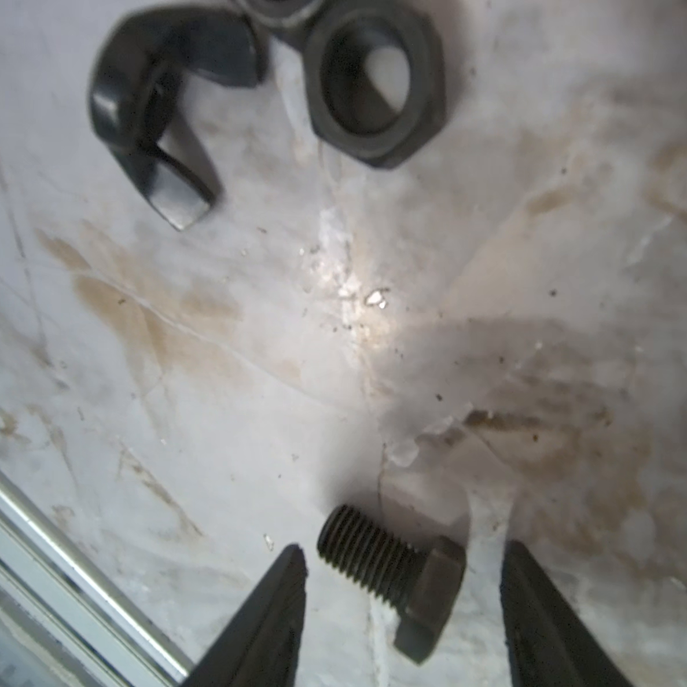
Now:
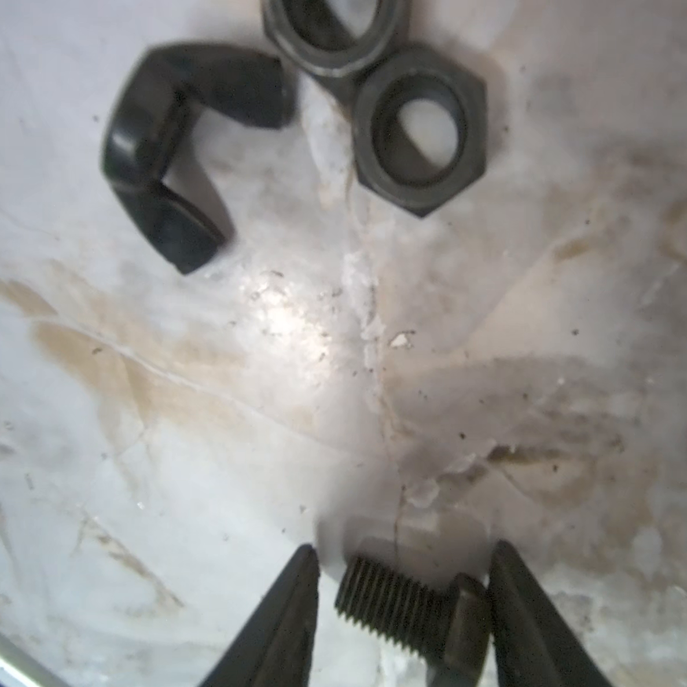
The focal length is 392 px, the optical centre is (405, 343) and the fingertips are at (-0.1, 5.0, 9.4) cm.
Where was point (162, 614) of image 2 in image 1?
[186, 540]
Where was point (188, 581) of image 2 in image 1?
[205, 513]
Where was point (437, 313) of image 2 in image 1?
[410, 271]
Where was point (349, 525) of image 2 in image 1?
[336, 477]
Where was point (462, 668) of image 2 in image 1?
[421, 621]
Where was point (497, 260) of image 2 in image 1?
[468, 214]
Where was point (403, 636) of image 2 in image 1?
[378, 582]
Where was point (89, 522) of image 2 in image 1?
[126, 452]
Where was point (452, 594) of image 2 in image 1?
[424, 551]
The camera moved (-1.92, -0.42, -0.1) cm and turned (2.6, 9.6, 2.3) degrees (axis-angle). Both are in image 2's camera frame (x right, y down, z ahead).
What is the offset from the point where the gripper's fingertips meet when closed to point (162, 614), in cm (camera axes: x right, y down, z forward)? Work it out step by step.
Same point in image 1: (186, 540)
Lens distortion: small
With the camera's turn undone = (186, 540) rotated by (-2.6, -9.6, -2.3) degrees = (92, 600)
Parallax in x = 92 - 162 = -70 px
Pixels from centre = 92 - 405 = -313 px
Depth = (focal length * move right - pixels from centre * move ahead) / parallax = (392 * (-1.92) - (-313) * (-0.1)) / (-70) = (-752.64 - 31.3) / (-70) = -783.94 / (-70) = 11.2 cm
Right of the camera ≈ -7.0 cm
Down from the camera ≈ 7.3 cm
From the fingertips = (right, down, depth) - fingertips = (-7.0, 7.3, 11.2) - (-0.1, 5.0, 9.4) = (-6.9, 2.3, 1.8) cm
Between the fingers? no
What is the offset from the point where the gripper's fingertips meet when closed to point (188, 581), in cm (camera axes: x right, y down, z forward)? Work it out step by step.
Same point in image 1: (205, 513)
Lens distortion: small
With the camera's turn undone = (205, 513) rotated by (-2.6, -9.6, -2.3) degrees = (116, 565)
Parallax in x = 116 - 188 = -72 px
Pixels from centre = 116 - 405 = -289 px
Depth = (focal length * move right - pixels from centre * move ahead) / parallax = (392 * (-1.92) - (-289) * (-0.1)) / (-72) = (-752.64 - 28.9) / (-72) = -781.54 / (-72) = 10.9 cm
Right of the camera ≈ -6.0 cm
Down from the camera ≈ 6.2 cm
From the fingertips = (right, down, depth) - fingertips = (-6.0, 6.2, 10.9) - (-0.1, 5.0, 9.4) = (-5.9, 1.2, 1.5) cm
Between the fingers? no
